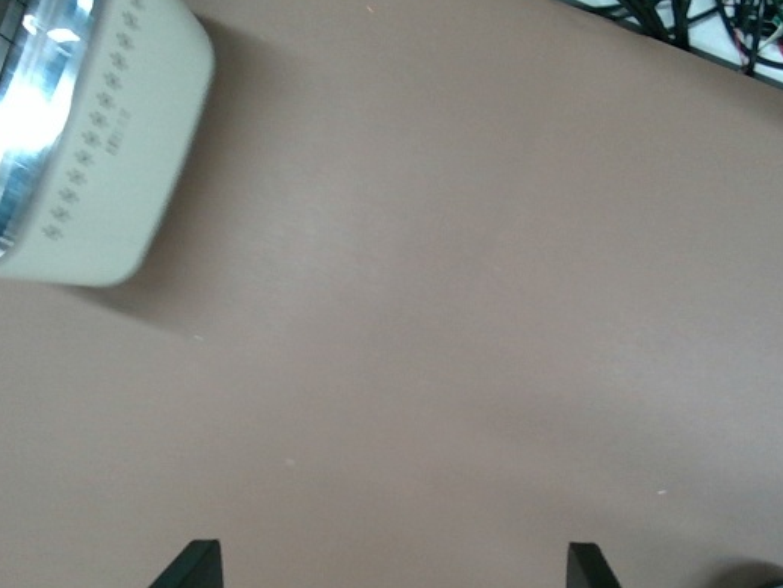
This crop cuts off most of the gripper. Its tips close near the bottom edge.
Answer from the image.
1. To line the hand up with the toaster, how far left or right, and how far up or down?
Left: 20.5 cm, up: 20.3 cm.
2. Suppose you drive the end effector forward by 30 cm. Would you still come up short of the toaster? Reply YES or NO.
NO.
